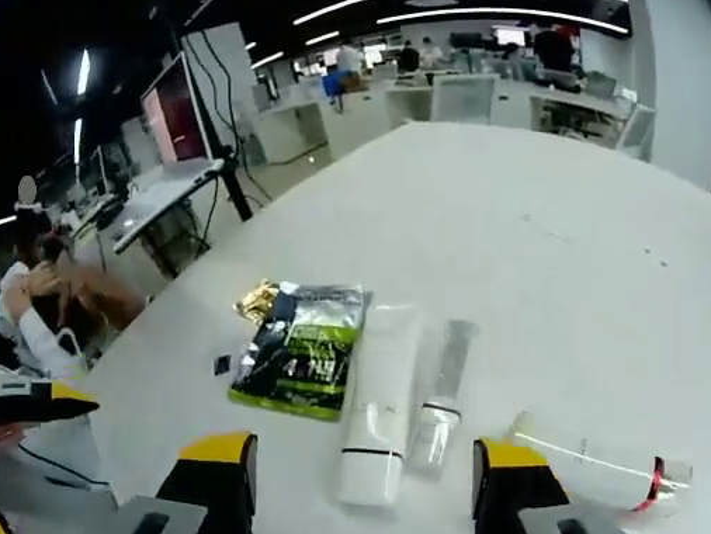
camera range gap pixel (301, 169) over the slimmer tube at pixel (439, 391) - 2921 millimeters
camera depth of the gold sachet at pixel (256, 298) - 361 millimeters
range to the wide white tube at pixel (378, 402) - 197 millimeters
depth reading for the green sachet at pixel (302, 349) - 280 millimeters
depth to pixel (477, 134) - 755 millimeters
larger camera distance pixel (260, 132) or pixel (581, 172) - pixel (260, 132)
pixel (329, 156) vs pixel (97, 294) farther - pixel (329, 156)
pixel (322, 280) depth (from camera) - 364 millimeters
